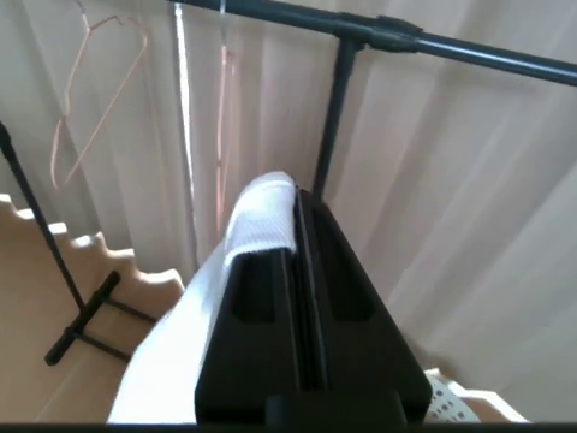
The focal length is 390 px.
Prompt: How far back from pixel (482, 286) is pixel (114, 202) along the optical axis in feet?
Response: 1.2 ft more distance.

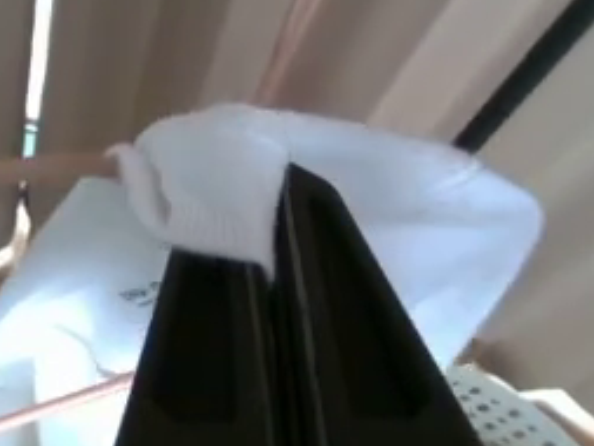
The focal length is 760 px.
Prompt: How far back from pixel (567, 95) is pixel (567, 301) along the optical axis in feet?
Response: 1.2 ft more distance.

